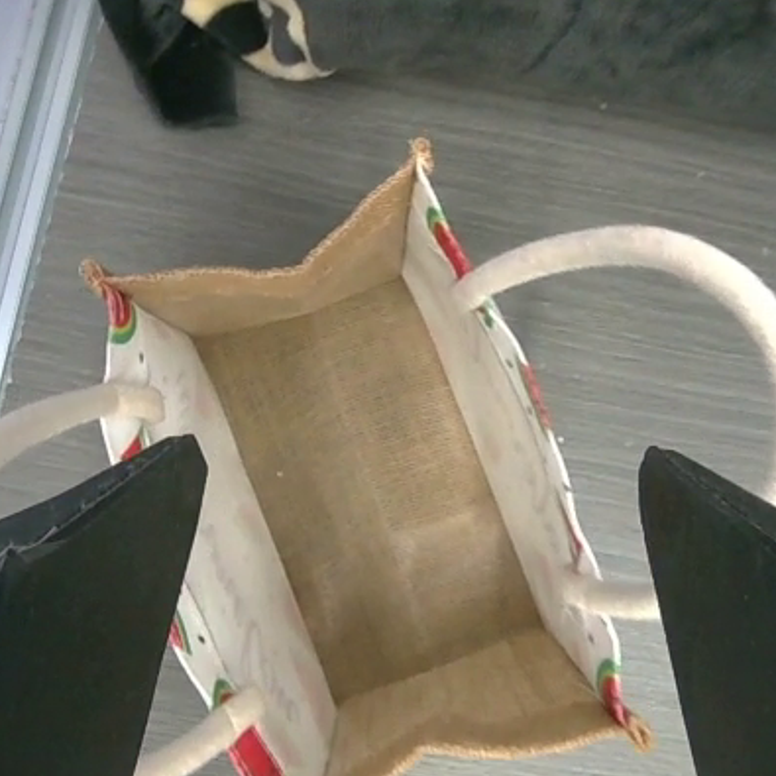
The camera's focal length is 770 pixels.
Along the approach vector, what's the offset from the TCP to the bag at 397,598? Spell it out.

Eight centimetres

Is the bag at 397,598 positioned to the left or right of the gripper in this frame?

Left

